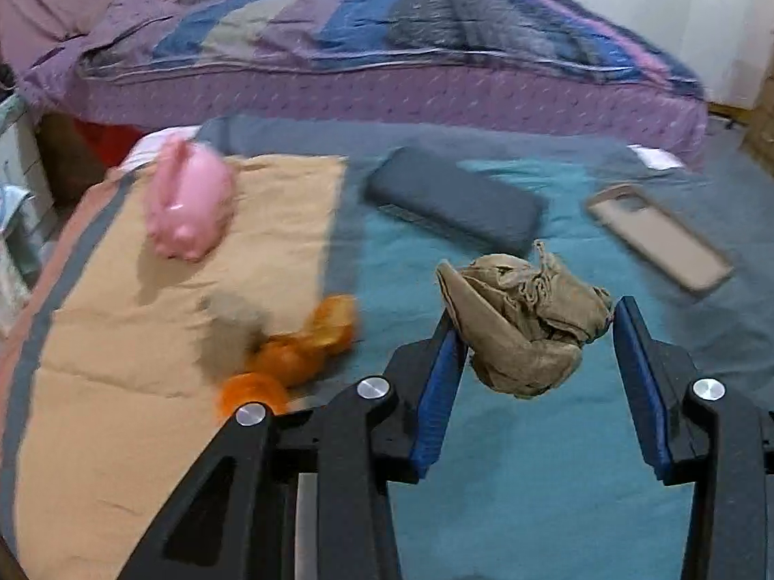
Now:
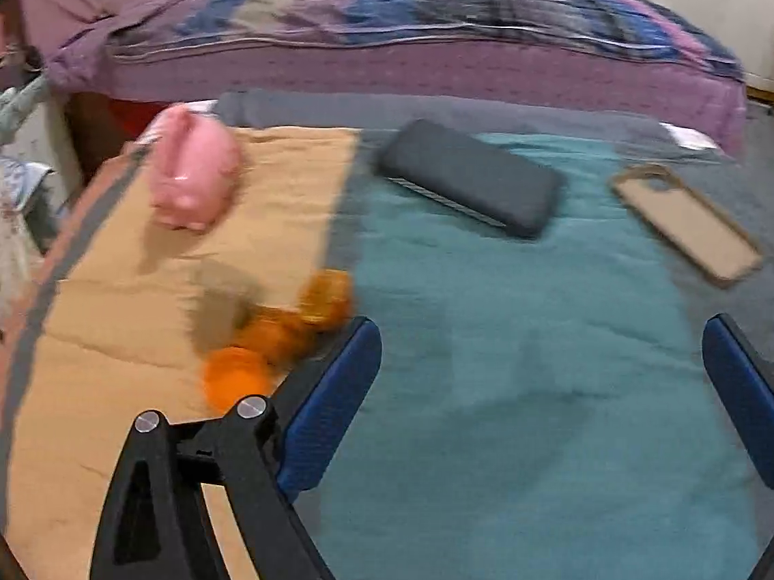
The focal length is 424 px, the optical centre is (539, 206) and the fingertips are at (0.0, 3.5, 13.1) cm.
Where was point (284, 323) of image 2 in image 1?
[296, 347]
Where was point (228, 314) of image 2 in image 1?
[239, 341]
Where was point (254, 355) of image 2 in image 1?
[269, 380]
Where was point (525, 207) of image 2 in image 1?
[511, 230]
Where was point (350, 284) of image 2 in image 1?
[357, 309]
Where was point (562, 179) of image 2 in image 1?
[543, 203]
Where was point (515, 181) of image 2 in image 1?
[500, 206]
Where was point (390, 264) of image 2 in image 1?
[389, 288]
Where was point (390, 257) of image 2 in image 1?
[388, 282]
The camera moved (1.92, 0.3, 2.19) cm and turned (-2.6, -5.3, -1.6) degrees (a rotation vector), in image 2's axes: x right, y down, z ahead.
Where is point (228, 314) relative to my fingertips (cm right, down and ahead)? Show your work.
Match in image 1: (239, 341)
Lens distortion: too large to triangulate
Depth by eye ≈ 17.7 cm
Right of the camera ≈ -16.8 cm
Down from the camera ≈ 5.9 cm
Offset = (right, down, depth) − fingertips = (-16.8, 5.9, 17.7) − (0.0, 3.5, 13.1) = (-16.8, 2.4, 4.6) cm
Would the fingertips close on that exact spot? no
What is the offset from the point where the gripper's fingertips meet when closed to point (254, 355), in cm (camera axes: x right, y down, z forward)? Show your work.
Match in image 1: (269, 380)
Lens distortion: too large to triangulate
Depth by eye ≈ 17.7 cm
Right of the camera ≈ -15.2 cm
Down from the camera ≈ 8.0 cm
Offset = (right, down, depth) − fingertips = (-15.2, 8.0, 17.7) − (0.0, 3.5, 13.1) = (-15.2, 4.5, 4.6) cm
Would the fingertips close on that exact spot? no
